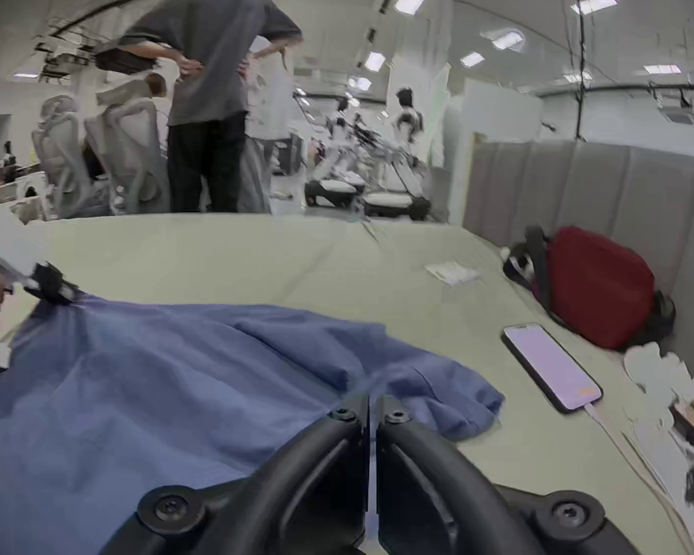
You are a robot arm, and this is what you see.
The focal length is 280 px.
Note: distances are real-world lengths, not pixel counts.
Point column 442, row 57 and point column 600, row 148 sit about 598.9 cm from each other.
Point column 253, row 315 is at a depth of 32.2 cm.
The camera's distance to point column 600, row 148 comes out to 37.4 cm.
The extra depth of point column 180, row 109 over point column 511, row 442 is 58.6 cm.
